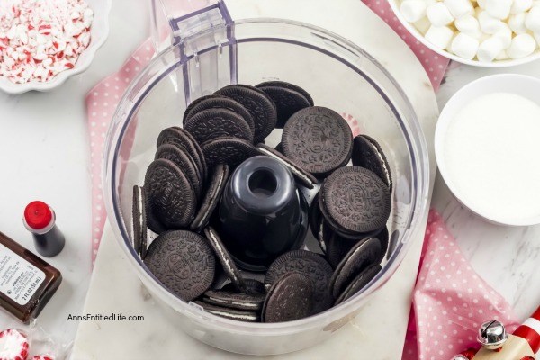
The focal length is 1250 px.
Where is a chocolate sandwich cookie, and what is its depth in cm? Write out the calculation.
Position in the image: (139, 221)
Edges: (139, 186), (141, 257)
Apparent size = sqrt((141 - 139)**2 + (257 - 186)**2) = 71 px
Actual size ~ 4.5 cm
Depth = focal length * actual size / apparent size = 1250 * 4.5 / 71 = 79.2 cm
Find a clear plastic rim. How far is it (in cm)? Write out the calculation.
Position in the image: (333, 312)
Edges: (112, 226), (427, 169)
Apparent size = sqrt((427 - 112)**2 + (226 - 169)**2) = 320 px
Actual size ~ 20.1 cm
Depth = focal length * actual size / apparent size = 1250 * 20.1 / 320 = 78.5 cm
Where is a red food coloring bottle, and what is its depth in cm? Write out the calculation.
Position in the image: (43, 229)
Edges: (31, 202), (55, 255)
Apparent size = sqrt((55 - 31)**2 + (255 - 202)**2) = 58 px
Actual size ~ 3.9 cm
Depth = focal length * actual size / apparent size = 1250 * 3.9 / 58 = 84.1 cm
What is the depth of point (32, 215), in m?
0.826
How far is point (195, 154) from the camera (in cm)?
79.8
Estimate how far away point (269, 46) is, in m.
0.870
